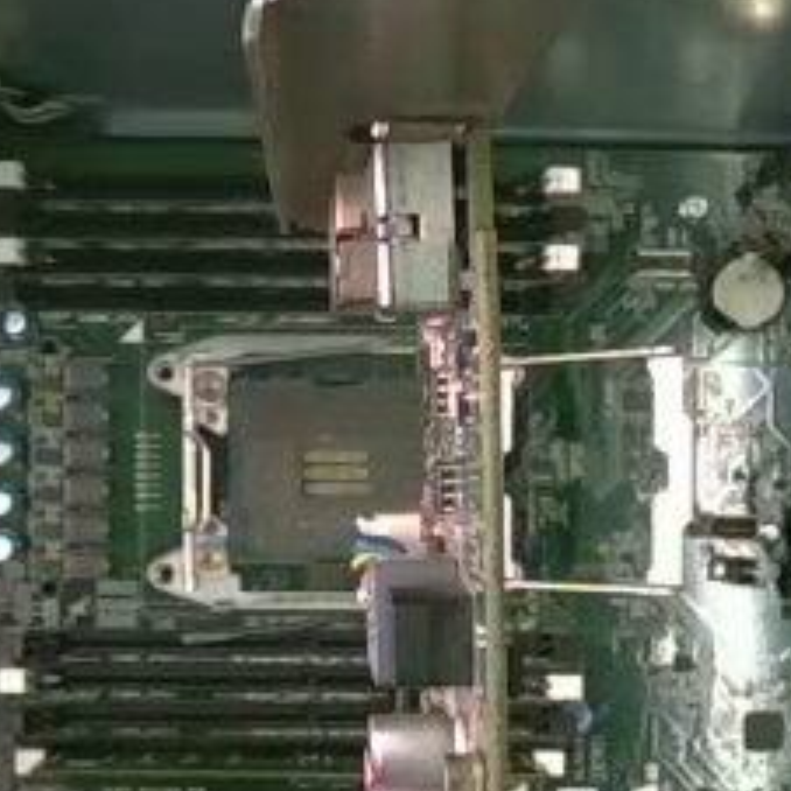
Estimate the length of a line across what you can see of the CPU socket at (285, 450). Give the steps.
Actual size ~ 7.4 cm
Edges: (285, 337), (285, 607)
Apparent size = 607 - 337 = 270 px
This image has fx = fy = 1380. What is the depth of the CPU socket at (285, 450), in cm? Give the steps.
Distance = focal length * actual size / apparent size = 1380 * 7.4 / 270 = 37.8 cm
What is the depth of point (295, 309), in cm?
37.8
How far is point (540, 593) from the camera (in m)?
0.382
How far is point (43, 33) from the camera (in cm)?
27.9
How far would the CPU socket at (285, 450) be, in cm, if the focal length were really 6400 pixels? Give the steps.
Distance = focal length * actual size / apparent size = 6400 * 7.4 / 270 = 175.4 cm
